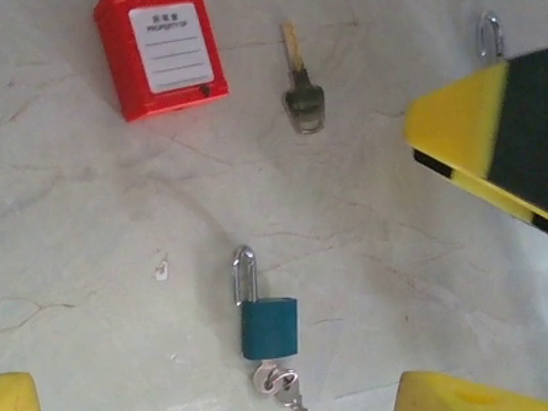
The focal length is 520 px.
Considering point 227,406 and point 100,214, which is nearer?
point 100,214

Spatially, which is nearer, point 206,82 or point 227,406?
point 206,82

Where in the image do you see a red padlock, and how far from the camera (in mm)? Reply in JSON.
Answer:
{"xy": [161, 49], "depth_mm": 183}

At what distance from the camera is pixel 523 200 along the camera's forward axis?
159mm

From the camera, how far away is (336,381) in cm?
25.5

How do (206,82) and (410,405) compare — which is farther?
(206,82)

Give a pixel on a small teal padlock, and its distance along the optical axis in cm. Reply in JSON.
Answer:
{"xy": [269, 326], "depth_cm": 22.1}

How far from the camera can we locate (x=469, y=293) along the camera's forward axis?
0.318 metres

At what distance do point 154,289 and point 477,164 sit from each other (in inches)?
4.83

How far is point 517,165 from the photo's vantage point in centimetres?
15.8

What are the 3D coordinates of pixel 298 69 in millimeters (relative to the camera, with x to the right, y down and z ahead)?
(11, -64, 245)

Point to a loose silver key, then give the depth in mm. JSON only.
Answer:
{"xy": [302, 99], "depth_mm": 247}

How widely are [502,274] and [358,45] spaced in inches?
6.78

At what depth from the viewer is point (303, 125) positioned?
0.247 m

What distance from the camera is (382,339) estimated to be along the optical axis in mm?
274

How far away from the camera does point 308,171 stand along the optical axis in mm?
249

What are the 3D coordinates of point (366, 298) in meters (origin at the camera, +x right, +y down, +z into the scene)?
(0.046, 0.047, 0.268)

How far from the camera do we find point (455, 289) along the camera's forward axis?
31.0cm

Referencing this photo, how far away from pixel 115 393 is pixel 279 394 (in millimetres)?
78

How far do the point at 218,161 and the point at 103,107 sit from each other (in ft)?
0.175
